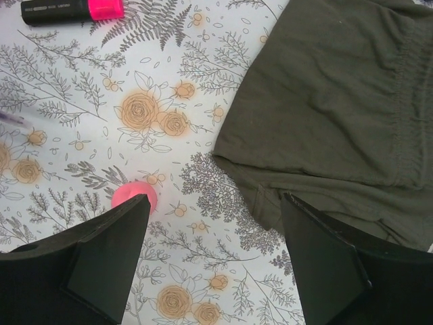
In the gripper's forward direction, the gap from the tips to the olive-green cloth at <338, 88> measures 16.1 cm.
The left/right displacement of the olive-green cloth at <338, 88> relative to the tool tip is 12.9 cm right.
